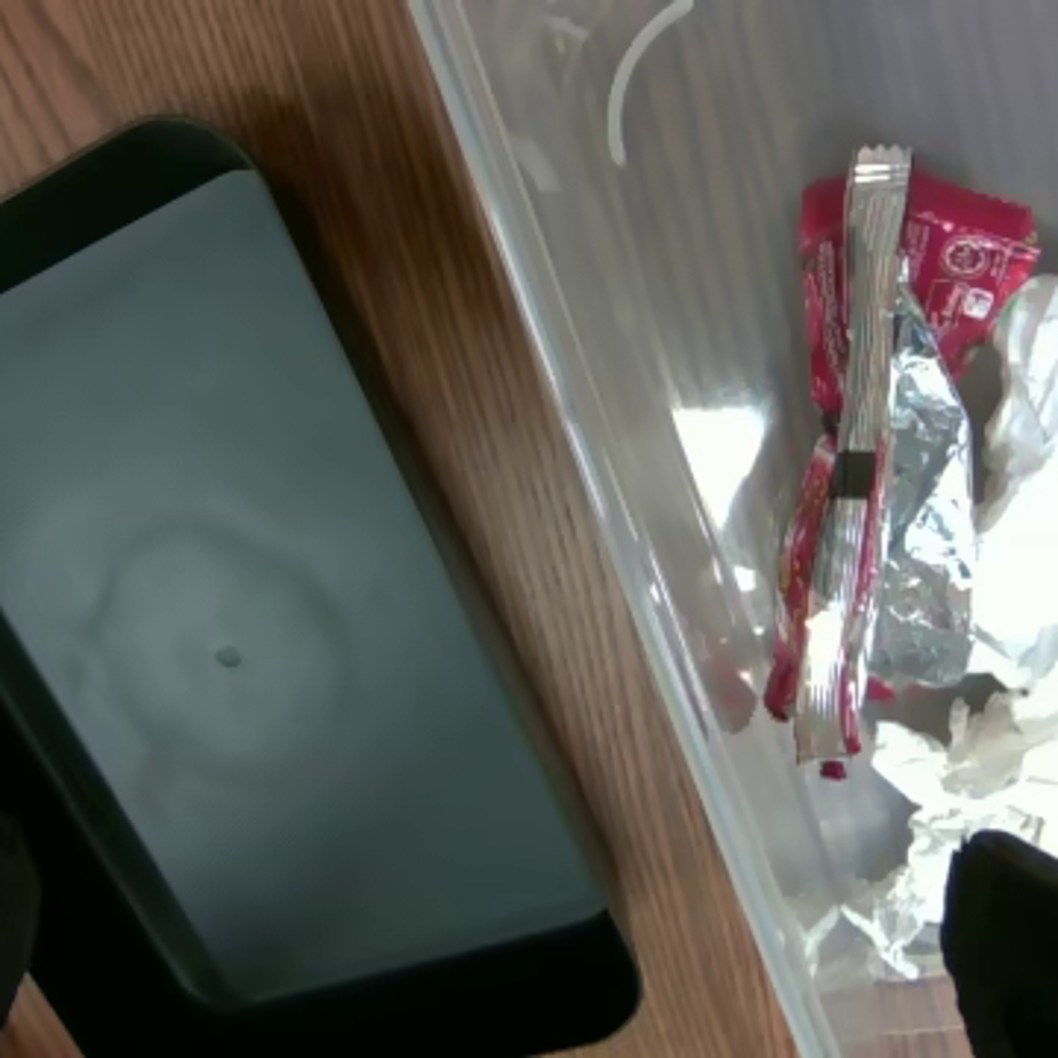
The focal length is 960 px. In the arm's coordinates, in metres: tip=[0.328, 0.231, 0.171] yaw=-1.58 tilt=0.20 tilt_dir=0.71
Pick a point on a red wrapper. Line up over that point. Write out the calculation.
Red wrapper: at (877, 442)
Where the gripper would land: (574, 461)
Error right in the picture ≈ 0.064 m
Error up in the picture ≈ 0.021 m
Picture right, in the arm's axes = (cos(yaw), sin(yaw)) = (cos(-1.58), sin(-1.58)) = (-0.009, -1.000)
Picture up, in the arm's axes = (-sin(yaw), cos(yaw)) = (1.000, -0.009)
Move = error right * picture right + error up * picture up = 0.064 * (-0.009, -1.000) + 0.021 * (1.000, -0.009) = (0.020, -0.064) m
Target = tip + move = (0.328, 0.231) + (0.020, -0.064) = (0.348, 0.167) m
Distance to move = sqrt(0.020^2 + (-0.064)^2) = 0.067 m
Lined up already (within 0.02 m)? 0.067 >= 0.02, so no
